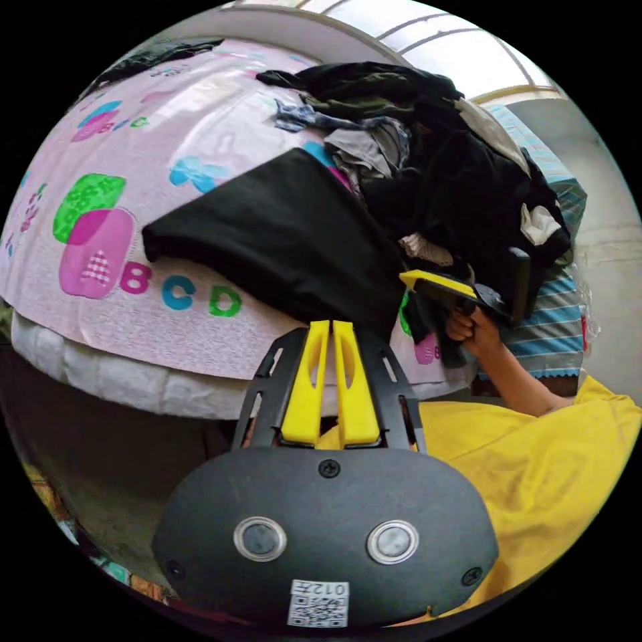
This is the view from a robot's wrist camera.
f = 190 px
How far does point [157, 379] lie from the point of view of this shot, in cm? 19.9 centimetres
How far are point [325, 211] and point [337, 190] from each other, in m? 0.074 metres
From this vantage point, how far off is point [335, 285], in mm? 331 millimetres
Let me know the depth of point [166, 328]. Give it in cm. 21.4 centimetres
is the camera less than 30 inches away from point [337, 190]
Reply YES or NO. YES
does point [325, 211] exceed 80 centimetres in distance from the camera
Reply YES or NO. NO
